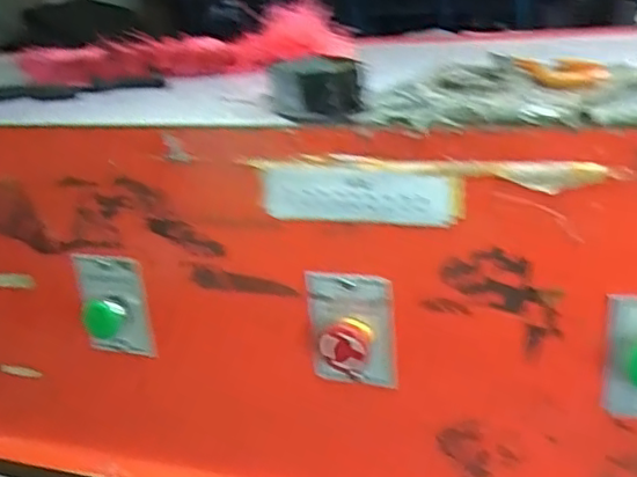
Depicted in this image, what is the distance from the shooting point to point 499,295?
49.9 centimetres

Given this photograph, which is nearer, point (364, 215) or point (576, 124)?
point (576, 124)

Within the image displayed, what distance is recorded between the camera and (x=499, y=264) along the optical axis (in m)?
0.490

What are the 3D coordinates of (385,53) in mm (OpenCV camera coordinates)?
(76, -210, 823)

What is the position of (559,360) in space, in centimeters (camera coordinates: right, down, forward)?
(16.7, 8.5, 50.1)

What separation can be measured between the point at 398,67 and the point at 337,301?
0.322 metres

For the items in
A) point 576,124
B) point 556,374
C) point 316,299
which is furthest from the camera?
point 316,299

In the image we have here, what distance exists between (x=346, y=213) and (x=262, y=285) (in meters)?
0.119

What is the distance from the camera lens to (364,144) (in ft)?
1.606

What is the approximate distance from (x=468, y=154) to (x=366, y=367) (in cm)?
17.9

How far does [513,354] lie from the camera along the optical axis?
51.2 cm

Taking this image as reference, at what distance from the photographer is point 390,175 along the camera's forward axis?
0.492 m

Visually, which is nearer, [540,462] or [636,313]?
[636,313]

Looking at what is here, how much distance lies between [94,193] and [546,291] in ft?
1.156

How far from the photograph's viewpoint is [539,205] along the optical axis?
0.462 metres

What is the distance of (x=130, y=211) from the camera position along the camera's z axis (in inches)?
23.16

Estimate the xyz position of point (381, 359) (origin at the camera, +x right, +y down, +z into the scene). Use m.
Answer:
(0.048, 0.091, 0.546)

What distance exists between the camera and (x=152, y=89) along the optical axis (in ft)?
2.498

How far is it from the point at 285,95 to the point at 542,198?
208mm

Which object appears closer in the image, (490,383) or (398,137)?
(398,137)

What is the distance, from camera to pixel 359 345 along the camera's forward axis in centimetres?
52.6

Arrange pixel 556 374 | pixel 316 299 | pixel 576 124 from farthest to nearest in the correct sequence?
pixel 316 299
pixel 556 374
pixel 576 124

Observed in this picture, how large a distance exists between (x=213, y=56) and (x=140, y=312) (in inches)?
12.71
